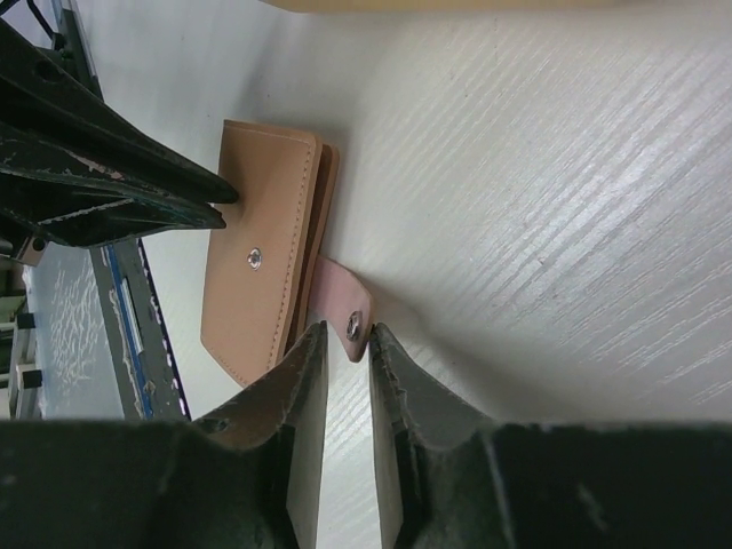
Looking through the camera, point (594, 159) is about 113 mm away.
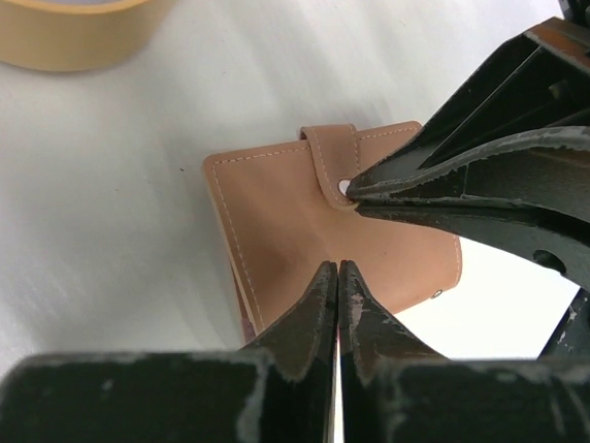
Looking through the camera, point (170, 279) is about 155 mm away.
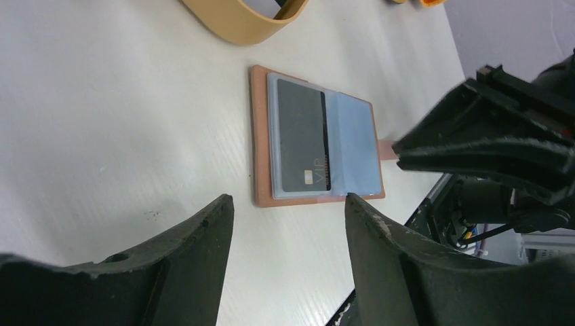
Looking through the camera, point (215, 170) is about 189 mm away.
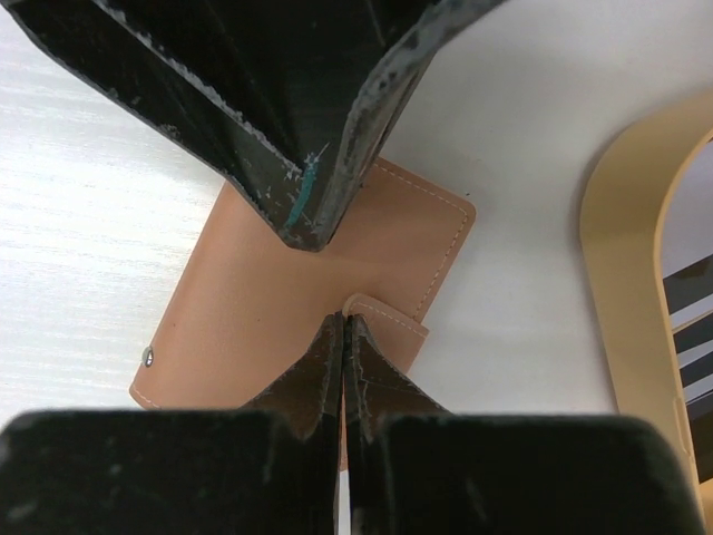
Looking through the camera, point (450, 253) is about 159 mm away.
